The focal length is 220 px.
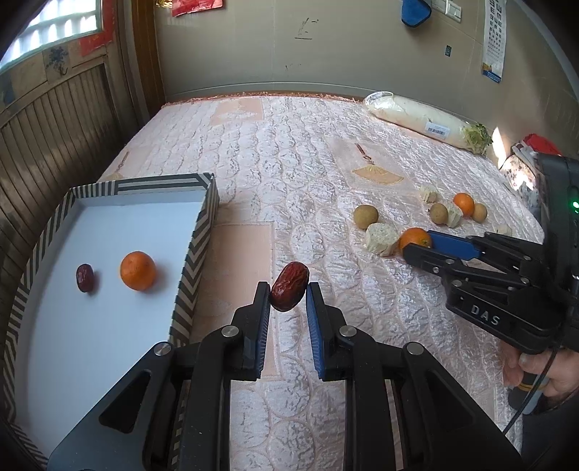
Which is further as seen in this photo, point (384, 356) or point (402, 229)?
point (402, 229)

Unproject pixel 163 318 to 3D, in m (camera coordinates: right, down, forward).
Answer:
(-0.094, 0.062, 0.144)

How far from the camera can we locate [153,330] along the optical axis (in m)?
0.136

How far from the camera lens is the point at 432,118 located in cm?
34.0

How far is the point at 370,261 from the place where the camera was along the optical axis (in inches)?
7.39

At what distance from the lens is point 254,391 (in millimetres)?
120

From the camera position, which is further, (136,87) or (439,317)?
(136,87)

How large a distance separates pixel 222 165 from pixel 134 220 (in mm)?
127

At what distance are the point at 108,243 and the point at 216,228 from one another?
0.126 metres

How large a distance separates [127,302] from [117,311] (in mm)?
13

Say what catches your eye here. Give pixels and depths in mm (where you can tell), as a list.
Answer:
- red date (289, 286): 115 mm
- wooden wall panel (54, 137)
- striped box (197, 232): 156 mm

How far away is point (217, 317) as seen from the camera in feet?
0.493

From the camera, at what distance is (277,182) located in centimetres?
24.7

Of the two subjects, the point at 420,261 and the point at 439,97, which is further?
the point at 439,97

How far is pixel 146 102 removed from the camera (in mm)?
484

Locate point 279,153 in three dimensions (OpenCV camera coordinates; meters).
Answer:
(-0.010, -0.114, 0.287)

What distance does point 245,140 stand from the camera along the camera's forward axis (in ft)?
1.003

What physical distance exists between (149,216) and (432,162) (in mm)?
429
